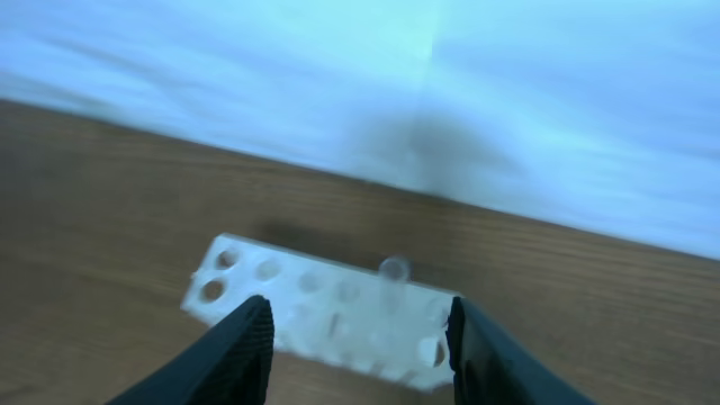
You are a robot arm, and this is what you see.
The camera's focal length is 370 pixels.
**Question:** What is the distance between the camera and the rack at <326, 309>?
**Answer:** 24.2cm

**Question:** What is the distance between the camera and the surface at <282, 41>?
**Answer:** 27.8cm

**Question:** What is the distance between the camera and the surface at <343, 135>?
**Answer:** 35.3cm

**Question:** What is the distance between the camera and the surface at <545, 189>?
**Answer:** 35.4cm

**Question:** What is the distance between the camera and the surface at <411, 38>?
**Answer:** 25.3cm

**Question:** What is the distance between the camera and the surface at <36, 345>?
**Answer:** 30.7cm

